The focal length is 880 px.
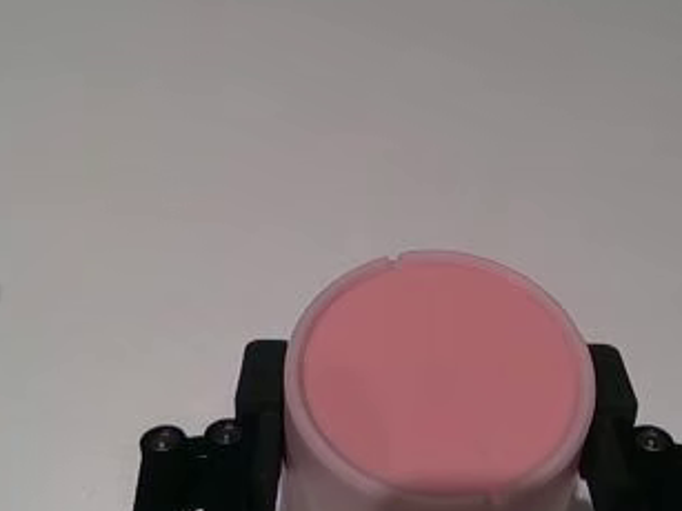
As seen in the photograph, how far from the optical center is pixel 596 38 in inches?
11.98

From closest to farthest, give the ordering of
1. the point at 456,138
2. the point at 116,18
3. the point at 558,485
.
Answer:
the point at 558,485, the point at 456,138, the point at 116,18

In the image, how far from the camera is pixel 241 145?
30.3cm

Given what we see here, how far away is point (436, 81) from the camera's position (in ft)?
1.00

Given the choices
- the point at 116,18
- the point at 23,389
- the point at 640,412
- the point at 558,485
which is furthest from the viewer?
the point at 116,18

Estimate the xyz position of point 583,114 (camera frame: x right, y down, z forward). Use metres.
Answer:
(0.081, -0.047, 0.291)

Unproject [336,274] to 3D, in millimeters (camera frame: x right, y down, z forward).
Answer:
(-1, 6, 275)

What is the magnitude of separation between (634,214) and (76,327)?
0.18 metres

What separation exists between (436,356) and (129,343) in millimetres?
143

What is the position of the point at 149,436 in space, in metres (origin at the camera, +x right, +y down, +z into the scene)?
(-0.032, 0.031, 0.150)

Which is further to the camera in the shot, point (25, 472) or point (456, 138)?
point (456, 138)

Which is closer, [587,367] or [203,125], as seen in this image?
[587,367]

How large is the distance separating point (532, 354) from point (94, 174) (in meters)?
0.20

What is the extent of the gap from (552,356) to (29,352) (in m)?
0.18

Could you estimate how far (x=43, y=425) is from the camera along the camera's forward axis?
0.26 metres

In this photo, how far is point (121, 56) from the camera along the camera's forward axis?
0.33 metres

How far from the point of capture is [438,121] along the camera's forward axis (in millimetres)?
297

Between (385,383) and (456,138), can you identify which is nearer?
(385,383)

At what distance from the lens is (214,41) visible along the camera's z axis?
12.83 inches

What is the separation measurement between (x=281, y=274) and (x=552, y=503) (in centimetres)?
14.3

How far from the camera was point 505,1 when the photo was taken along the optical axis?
12.50 inches

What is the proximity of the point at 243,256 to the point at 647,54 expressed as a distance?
0.15m

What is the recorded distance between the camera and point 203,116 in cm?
31.1
